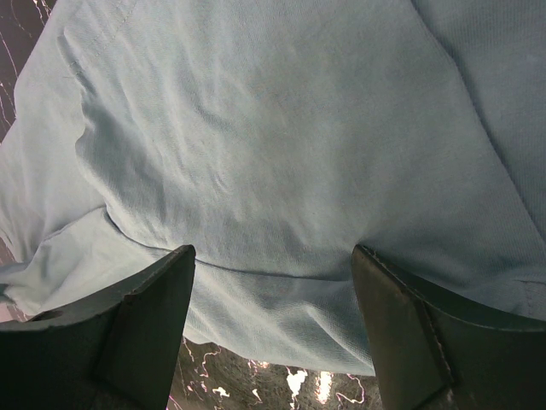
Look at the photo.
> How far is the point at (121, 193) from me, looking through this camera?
I'd say 195mm.
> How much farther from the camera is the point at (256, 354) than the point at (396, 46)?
That's about 84mm.
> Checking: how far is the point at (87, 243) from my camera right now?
That's 285mm.
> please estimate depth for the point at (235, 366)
Roughly 256mm.
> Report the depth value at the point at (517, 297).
Looks like 109mm.
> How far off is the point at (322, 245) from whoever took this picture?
Roughly 148mm.
